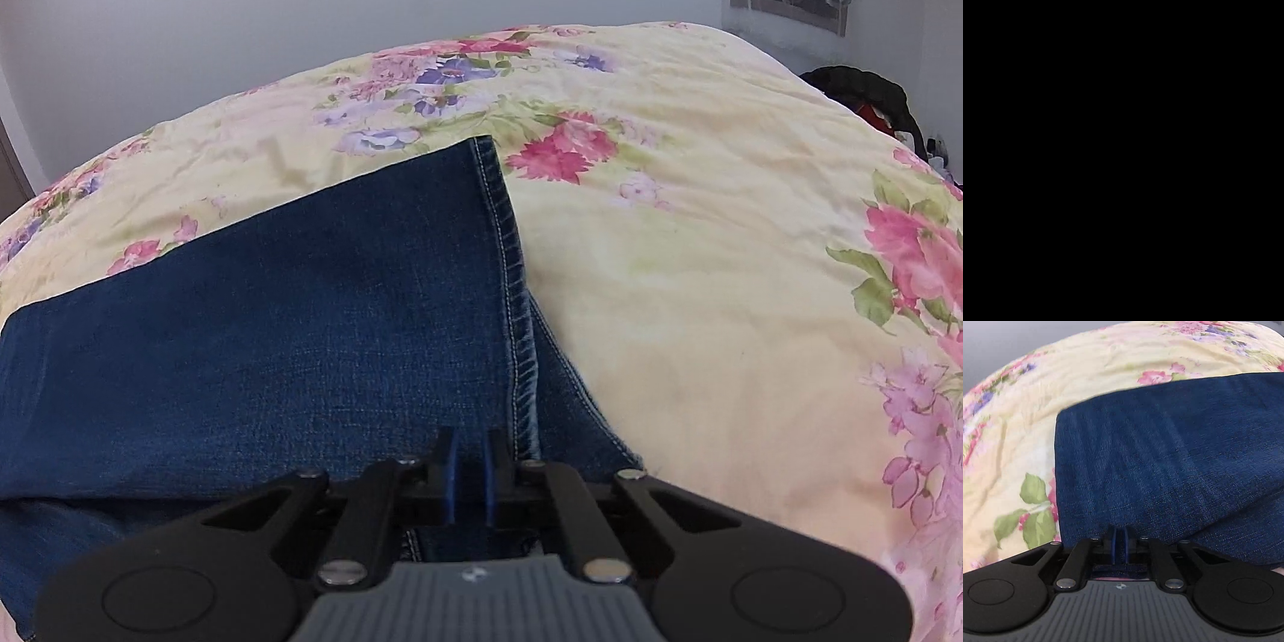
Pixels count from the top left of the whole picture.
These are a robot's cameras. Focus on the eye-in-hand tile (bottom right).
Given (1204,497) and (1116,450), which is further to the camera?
(1116,450)

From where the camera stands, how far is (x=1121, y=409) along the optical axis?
0.226 meters

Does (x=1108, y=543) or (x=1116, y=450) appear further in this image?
(x=1116, y=450)

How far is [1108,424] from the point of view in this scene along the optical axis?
0.711 ft

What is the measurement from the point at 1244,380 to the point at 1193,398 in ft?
0.401

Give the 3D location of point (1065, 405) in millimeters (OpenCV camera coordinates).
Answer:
(-96, -127, 276)

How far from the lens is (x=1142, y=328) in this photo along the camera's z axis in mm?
473

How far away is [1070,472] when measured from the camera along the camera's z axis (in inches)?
7.50

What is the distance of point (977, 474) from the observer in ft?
0.743

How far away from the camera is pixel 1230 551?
0.415 ft

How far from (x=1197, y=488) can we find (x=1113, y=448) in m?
0.096

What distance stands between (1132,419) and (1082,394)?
129mm

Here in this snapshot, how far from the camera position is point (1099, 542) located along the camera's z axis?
10.2 cm

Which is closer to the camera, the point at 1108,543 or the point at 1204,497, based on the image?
the point at 1108,543

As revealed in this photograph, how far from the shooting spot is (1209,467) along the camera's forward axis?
0.169 m

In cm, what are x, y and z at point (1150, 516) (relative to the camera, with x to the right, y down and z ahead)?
(2.3, 2.9, 15.4)

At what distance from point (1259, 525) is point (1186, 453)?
0.102 metres
